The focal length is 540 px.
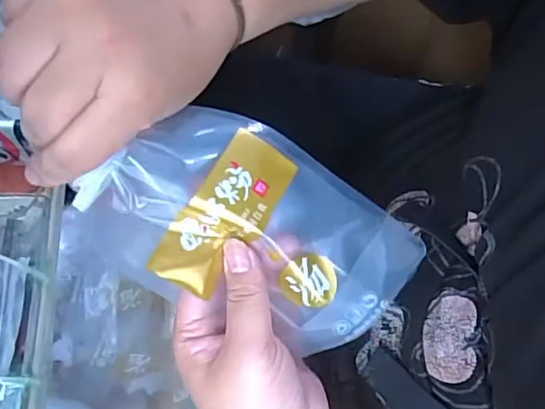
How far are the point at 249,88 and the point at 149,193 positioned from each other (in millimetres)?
279

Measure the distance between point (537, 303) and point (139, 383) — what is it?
488 mm

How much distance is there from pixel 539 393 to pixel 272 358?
0.411 ft

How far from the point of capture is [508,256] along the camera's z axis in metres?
0.259

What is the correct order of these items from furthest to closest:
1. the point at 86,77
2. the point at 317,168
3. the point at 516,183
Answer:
the point at 317,168 > the point at 516,183 > the point at 86,77

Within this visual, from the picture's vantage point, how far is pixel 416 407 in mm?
326

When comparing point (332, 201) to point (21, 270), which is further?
point (21, 270)

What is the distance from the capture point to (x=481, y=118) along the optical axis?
32.1 centimetres

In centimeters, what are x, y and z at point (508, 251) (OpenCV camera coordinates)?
(11.4, 2.3, 26.0)

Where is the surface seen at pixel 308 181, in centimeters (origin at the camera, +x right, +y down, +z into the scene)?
(2.0, -1.3, 29.9)

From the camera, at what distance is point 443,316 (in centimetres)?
31.4

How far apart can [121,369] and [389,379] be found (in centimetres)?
37.8

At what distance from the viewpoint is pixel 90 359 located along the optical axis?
62.1cm

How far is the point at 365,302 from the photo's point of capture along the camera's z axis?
315mm

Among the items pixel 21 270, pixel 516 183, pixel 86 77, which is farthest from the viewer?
pixel 21 270

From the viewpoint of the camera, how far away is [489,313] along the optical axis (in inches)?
10.68

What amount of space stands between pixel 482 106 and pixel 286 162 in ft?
0.428

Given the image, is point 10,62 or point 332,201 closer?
point 10,62

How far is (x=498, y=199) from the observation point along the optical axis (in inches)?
10.71

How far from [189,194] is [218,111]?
0.160 ft

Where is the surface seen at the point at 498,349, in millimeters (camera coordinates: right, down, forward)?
(110, 70, 261)

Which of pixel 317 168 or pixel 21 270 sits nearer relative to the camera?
pixel 317 168

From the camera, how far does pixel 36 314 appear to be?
40.8 cm
